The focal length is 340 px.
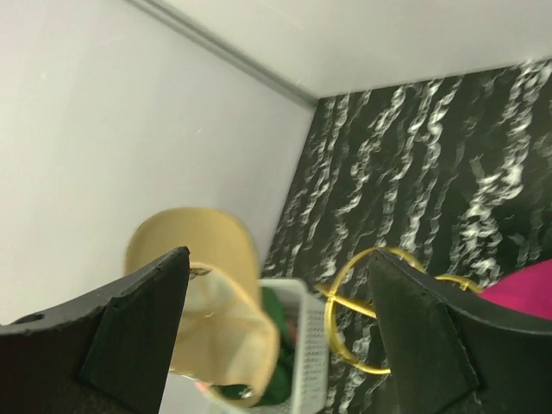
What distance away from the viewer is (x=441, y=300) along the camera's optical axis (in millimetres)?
85

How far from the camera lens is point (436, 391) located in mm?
83

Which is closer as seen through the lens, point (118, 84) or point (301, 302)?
point (301, 302)

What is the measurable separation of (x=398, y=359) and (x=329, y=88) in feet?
2.679

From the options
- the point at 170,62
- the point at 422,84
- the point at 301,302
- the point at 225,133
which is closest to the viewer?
the point at 301,302

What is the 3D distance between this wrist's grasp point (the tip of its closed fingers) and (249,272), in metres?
0.313

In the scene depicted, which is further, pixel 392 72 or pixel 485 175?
pixel 392 72

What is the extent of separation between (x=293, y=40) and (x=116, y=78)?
0.362 meters

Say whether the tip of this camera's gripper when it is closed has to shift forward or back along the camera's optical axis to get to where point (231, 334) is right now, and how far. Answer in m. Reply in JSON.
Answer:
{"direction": "forward", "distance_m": 0.340}

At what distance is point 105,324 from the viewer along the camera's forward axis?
7.9 cm

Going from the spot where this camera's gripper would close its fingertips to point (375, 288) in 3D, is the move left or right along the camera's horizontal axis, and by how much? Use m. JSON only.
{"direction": "right", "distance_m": 0.040}

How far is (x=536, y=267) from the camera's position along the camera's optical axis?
0.271 meters

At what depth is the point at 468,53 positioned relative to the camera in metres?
0.535

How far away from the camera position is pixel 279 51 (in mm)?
729

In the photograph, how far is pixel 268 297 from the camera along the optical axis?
0.669m

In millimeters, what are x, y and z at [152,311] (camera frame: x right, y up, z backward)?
(-40, -32, -106)

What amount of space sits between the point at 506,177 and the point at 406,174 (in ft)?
0.556

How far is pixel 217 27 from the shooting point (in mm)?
704

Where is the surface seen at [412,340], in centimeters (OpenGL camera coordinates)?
(3.9, -3.8, -9.7)

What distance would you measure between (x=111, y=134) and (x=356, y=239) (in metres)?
0.542

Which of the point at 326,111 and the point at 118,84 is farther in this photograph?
the point at 326,111

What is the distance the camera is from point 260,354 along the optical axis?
48.4cm

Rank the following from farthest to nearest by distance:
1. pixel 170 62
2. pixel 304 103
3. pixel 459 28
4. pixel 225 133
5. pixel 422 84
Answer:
pixel 304 103, pixel 225 133, pixel 170 62, pixel 422 84, pixel 459 28

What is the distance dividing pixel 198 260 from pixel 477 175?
1.440 feet

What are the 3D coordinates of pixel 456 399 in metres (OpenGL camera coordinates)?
(0.039, -0.042, -0.074)

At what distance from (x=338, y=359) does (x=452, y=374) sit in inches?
24.12

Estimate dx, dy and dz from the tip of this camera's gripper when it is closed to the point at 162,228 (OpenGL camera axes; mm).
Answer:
(-153, -4, -297)
